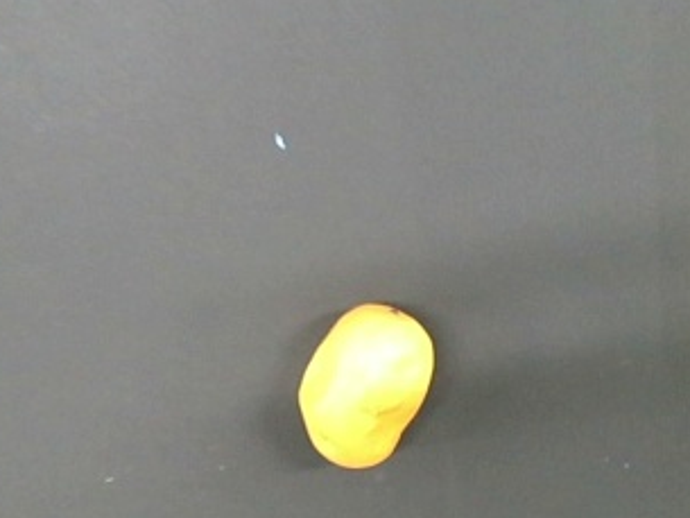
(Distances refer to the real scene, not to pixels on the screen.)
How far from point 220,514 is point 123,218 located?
18.3cm

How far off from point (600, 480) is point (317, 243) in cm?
22.1

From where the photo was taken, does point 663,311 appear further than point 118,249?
Yes

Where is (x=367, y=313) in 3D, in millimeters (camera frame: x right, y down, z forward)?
(11, 29, 465)

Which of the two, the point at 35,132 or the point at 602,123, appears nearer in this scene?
the point at 35,132

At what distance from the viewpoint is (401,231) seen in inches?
19.21

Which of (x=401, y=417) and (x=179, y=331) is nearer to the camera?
(x=401, y=417)

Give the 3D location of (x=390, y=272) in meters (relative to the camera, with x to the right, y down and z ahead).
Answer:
(0.024, 0.008, 0.491)

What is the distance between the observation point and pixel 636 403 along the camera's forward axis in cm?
51.8

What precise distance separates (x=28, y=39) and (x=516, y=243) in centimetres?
28.3

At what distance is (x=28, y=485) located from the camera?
0.489m

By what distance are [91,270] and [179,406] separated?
9.2cm

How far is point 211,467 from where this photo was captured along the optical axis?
19.65 inches

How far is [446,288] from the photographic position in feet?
1.627

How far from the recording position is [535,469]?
0.520 metres

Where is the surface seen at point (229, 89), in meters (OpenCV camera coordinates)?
(-0.062, -0.089, 0.465)

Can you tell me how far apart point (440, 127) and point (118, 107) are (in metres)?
0.171

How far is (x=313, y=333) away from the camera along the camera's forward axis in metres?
0.493

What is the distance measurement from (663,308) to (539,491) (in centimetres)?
12.7

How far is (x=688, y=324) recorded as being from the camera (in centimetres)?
51.3

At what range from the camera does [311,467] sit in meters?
0.506
